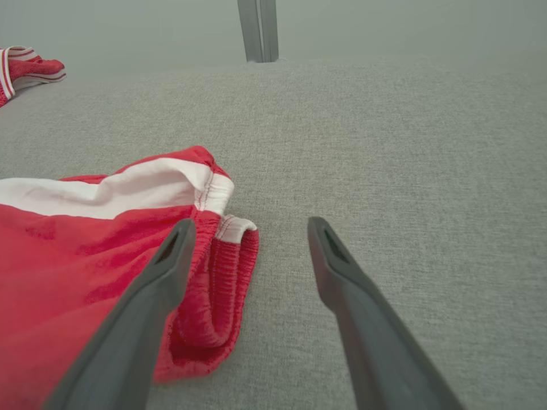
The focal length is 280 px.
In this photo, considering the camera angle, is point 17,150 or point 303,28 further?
point 303,28

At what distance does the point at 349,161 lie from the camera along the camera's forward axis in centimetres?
22.0

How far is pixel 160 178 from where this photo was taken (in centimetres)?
15.4

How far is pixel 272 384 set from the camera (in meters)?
0.14

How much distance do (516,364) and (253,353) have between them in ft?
0.41

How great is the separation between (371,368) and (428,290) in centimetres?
11.6

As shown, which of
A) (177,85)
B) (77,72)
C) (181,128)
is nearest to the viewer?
(181,128)

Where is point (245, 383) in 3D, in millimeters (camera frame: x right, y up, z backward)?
(-14, -90, -140)

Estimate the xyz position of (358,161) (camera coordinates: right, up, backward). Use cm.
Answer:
(6.3, 3.3, -22.0)

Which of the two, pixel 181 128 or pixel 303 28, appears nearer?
pixel 181 128

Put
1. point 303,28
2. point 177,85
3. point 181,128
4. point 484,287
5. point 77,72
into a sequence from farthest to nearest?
point 77,72
point 303,28
point 177,85
point 181,128
point 484,287

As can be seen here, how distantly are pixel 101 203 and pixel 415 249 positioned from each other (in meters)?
0.20

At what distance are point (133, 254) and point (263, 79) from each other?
0.834ft

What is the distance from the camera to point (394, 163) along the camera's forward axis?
217 millimetres

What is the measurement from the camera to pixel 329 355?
0.14 metres

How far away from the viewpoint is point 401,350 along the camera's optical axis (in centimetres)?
6.4

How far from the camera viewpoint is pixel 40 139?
0.915 ft

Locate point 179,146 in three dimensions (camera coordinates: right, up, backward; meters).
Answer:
(-0.085, 0.053, -0.246)

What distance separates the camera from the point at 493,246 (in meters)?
0.17

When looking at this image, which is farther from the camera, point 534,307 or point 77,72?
point 77,72

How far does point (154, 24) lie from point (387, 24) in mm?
487

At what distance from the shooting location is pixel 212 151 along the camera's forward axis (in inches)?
9.37

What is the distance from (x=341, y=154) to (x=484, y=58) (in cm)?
22.7
